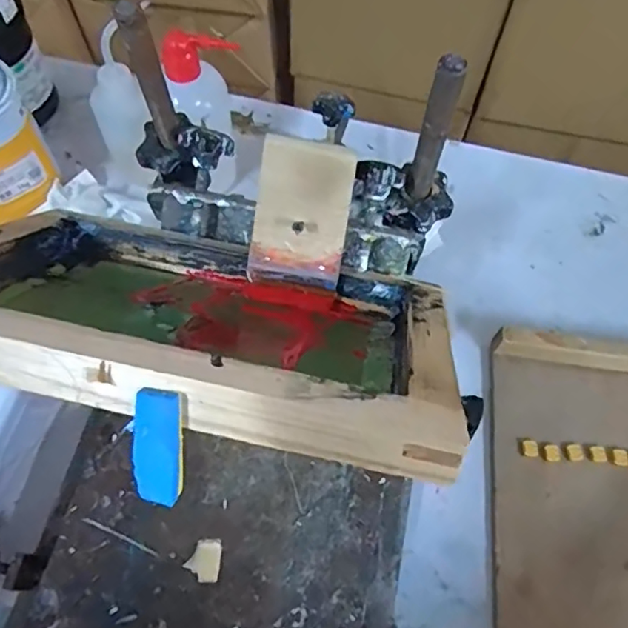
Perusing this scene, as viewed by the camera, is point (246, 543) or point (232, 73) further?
point (232, 73)

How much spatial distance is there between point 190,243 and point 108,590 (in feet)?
0.844

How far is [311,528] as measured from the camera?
1.405ft

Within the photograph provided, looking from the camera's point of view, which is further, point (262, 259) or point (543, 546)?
point (543, 546)

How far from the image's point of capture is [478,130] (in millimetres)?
1113

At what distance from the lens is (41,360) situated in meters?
0.244

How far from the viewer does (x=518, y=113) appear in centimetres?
106.5

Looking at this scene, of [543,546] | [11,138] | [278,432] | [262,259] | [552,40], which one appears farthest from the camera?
[552,40]

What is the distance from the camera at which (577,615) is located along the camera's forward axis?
45.2 cm

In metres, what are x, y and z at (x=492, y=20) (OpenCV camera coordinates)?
(0.299, -0.490, 0.932)

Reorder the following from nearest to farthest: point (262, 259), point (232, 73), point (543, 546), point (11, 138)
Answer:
point (262, 259), point (543, 546), point (11, 138), point (232, 73)

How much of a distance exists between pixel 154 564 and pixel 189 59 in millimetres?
430

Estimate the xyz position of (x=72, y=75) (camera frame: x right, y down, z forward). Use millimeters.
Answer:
(-312, -308, 737)

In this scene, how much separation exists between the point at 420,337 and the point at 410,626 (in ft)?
0.928

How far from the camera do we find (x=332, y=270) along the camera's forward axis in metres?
0.384

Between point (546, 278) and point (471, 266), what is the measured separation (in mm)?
87

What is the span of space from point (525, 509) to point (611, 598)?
0.092 meters

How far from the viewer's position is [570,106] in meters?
1.028

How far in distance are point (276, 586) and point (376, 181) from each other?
11.74 inches

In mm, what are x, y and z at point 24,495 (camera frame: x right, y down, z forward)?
(-256, 160, 502)

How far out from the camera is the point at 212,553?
0.418 m

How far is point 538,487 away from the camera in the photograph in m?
0.504

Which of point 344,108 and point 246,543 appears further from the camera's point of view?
point 344,108
